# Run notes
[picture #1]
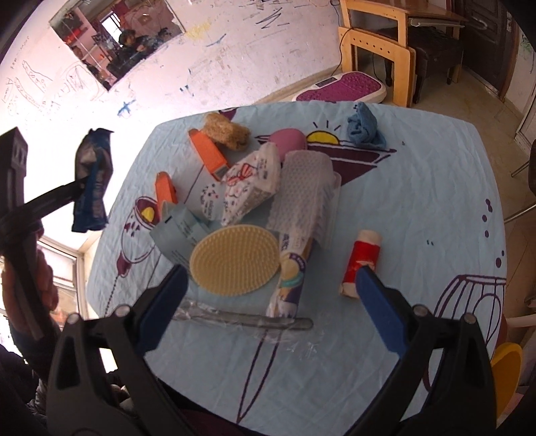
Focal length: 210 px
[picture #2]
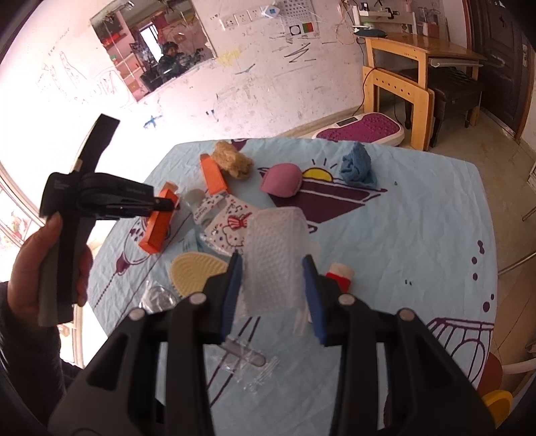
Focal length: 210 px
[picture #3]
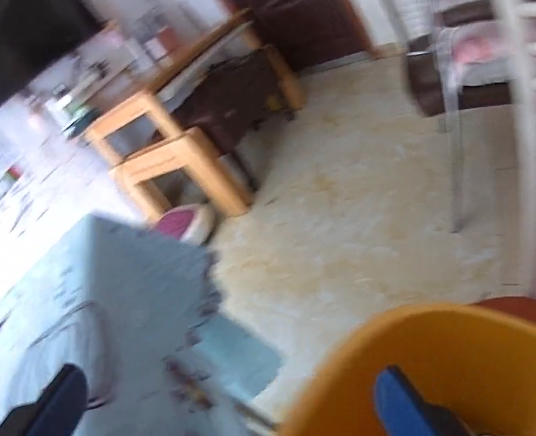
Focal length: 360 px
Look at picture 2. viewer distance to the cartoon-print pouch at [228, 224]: 8.1 inches
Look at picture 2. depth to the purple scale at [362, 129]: 48.0 inches
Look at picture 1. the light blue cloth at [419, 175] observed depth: 6.6 inches
